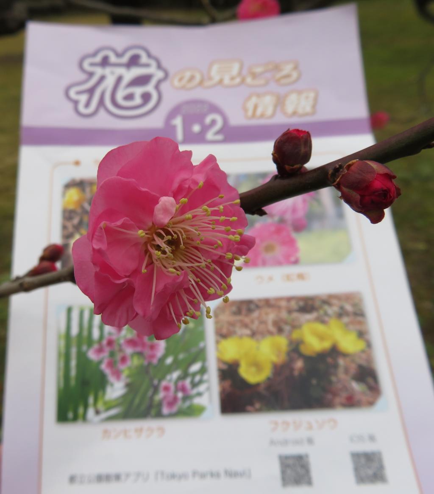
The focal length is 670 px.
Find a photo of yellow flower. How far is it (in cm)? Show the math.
Location: (295, 354)
Edge pixels: (217, 354), (372, 354)
Size in the image = 372 − 217 = 155 px
Actual size ≈ 3.5 cm
Distance = focal length × actual size / size in the image = 670 × 3.5 / 155 = 15.1 cm
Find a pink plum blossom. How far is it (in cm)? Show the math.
Location: (158, 238)
Edge pixels: (134, 328), (176, 143)
Size in the image = √((176 − 134)² + (328 − 143)²) = 190 px
Actual size ≈ 3.1 cm
Distance = focal length × actual size / size in the image = 670 × 3.1 / 190 = 10.9 cm
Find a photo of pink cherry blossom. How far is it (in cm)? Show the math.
Location: (128, 372)
Edge pixels: (59, 363), (207, 381)
Size in the image = √((207 − 59)² + (381 − 363)²) = 149 px
Actual size ≈ 3.4 cm
Distance = focal length × actual size / size in the image = 670 × 3.4 / 149 = 15.3 cm
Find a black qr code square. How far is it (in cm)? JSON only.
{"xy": [368, 467], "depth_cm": 14.3}
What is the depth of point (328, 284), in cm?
15.8
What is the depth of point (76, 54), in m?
0.17
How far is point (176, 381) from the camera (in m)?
0.15
